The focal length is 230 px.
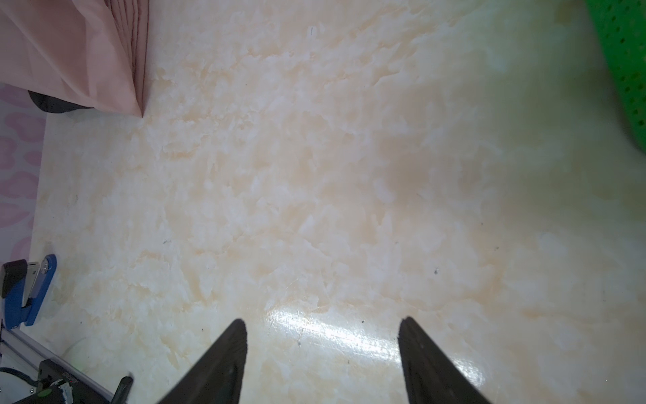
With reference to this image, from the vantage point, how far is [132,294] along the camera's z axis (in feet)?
1.150

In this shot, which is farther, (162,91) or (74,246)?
(74,246)

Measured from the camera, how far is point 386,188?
0.217m

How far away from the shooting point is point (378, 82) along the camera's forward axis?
0.225m

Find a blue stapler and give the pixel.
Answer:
(31, 290)

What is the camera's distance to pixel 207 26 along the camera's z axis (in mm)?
323

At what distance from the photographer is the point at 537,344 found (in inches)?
6.65

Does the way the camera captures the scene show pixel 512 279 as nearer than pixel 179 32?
Yes

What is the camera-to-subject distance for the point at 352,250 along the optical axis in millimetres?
225

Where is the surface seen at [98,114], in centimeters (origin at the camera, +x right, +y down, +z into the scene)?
(-41.5, -15.1, 42.0)

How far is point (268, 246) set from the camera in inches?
10.31

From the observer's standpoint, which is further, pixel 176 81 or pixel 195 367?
pixel 176 81

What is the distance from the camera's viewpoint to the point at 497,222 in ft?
0.598

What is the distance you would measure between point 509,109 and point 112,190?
1.815 feet

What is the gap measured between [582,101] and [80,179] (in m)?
0.703

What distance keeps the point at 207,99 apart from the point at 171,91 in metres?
0.080

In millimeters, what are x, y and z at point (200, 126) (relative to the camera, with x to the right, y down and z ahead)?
(-168, -98, 316)

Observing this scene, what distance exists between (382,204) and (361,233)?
3.3cm
